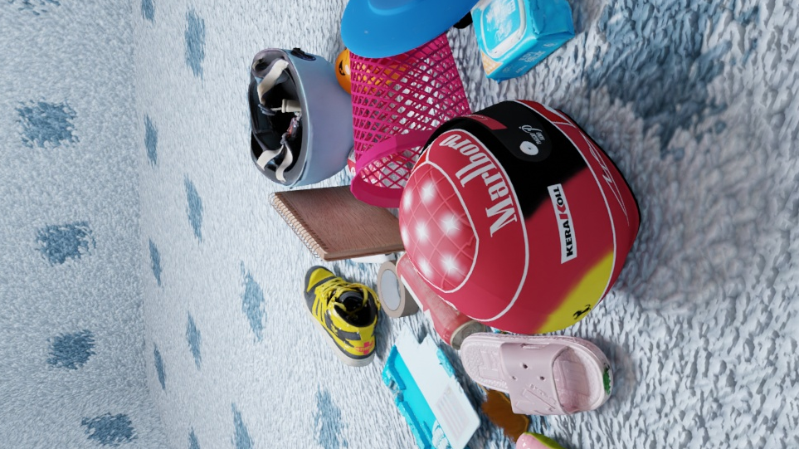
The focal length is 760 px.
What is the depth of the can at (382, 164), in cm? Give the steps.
Opposite edges: (355, 162), (415, 162)
True span across the line of sight ≈ 9.5 cm
Span in pixels = 415 - 355 = 60 px
Depth = focal length × true span / span in pixels = 760 × 9.5 / 60 = 120.3 cm
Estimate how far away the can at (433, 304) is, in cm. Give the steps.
Opposite edges: (402, 255), (488, 331)
True span across the line of sight ≈ 16.4 cm
Span in pixels = √((488 - 402)² + (331 - 255)²) = 115 px
Depth = focal length × true span / span in pixels = 760 × 16.4 / 115 = 108.4 cm
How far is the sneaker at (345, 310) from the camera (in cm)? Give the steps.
Opposite edges: (309, 269), (372, 359)
True span across the line of sight ≈ 19.8 cm
Span in pixels = √((372 - 309)² + (359 - 269)²) = 110 px
Depth = focal length × true span / span in pixels = 760 × 19.8 / 110 = 136.8 cm
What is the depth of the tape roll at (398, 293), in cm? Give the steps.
Opposite edges: (382, 263), (410, 315)
True span across the line of sight ≈ 9.5 cm
Span in pixels = √((410 - 382)² + (315 - 263)²) = 59 px
Depth = focal length × true span / span in pixels = 760 × 9.5 / 59 = 122.4 cm
